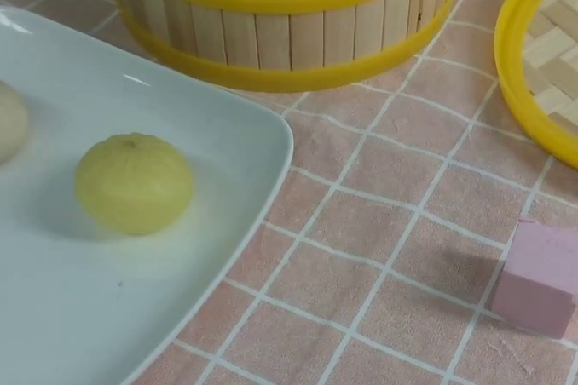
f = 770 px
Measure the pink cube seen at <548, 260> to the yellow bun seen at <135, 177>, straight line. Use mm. Approximately 189 millimetres.
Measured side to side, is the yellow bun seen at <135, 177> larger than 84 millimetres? Nope.
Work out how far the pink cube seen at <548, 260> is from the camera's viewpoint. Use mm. Approximately 336 millimetres.
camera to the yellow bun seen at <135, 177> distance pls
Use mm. Approximately 355 millimetres.
